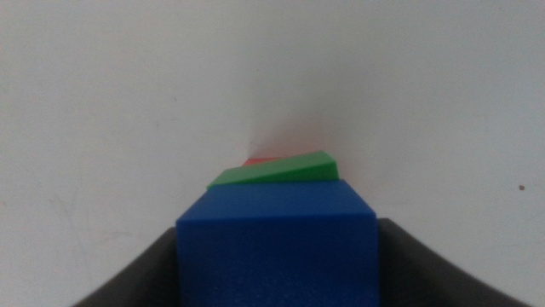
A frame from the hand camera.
Tell me how to nudge the arm so it's aiming right at the blue cube. I need it in centimeters. Number only. Use signs: + is right and down. Answer: -0.4, -1.3
Tell me how to nudge the arm so it's aiming right at the green block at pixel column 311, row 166. I need it in centimeters. Number only. Count right and down as positive. Answer: 1.3, -0.1
